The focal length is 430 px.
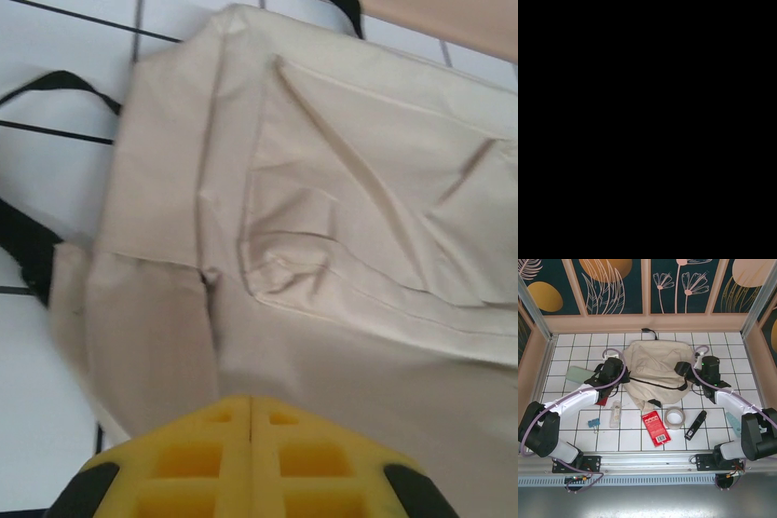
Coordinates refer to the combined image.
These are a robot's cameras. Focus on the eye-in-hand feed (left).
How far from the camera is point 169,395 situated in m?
0.194

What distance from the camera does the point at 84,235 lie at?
23.3cm

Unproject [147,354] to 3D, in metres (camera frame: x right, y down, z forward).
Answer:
(-0.053, 0.045, 0.198)

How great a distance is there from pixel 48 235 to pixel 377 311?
18.5 centimetres

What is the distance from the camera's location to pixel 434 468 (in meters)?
0.220

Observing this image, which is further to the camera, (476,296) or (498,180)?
(498,180)

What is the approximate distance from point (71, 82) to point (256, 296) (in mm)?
180

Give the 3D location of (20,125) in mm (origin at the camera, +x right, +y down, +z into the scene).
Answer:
(-139, -78, 244)

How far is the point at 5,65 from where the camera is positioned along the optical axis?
25.6 centimetres

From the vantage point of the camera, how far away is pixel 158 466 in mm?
68

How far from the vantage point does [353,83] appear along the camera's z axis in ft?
1.027

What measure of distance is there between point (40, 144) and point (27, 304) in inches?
3.81

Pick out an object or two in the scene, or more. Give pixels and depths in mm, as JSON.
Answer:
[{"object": "bag", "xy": [366, 216], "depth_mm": 278}]

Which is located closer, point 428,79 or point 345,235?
point 345,235

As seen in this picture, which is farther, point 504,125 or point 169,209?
point 504,125

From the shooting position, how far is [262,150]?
0.275m

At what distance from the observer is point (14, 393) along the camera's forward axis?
0.193 m

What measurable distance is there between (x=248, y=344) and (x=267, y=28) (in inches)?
8.49
